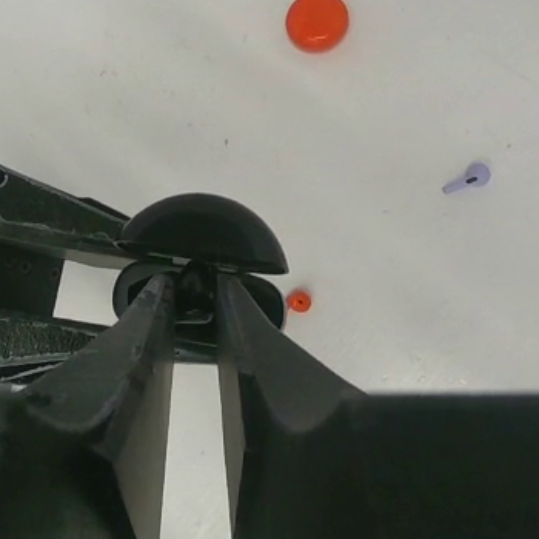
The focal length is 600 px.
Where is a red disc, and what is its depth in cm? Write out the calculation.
Pixel: (318, 22)
Edge pixels: (285, 22), (348, 22)
Size in pixels = 348 - 285 = 63 px
Actual size ≈ 4.9 cm
Depth = focal length * actual size / size in pixels = 600 * 4.9 / 63 = 46.7 cm
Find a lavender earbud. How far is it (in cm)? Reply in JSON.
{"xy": [468, 177], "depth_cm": 42.5}
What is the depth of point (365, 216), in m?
0.444
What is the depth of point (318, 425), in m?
0.042
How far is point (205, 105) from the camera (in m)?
0.496
